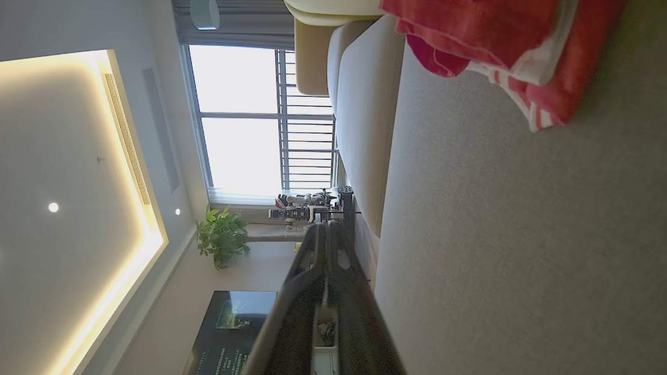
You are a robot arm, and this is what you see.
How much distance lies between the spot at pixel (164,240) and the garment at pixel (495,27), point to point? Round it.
That's roughly 4.1 m.
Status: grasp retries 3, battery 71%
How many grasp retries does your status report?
My status reports 3 grasp retries.
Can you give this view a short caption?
Sideways view of a living room
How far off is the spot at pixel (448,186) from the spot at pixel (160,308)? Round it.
Roughly 3.7 m in a straight line.
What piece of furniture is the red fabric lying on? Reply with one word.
Sofa
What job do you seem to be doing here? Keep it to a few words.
Handling or tidying laundry
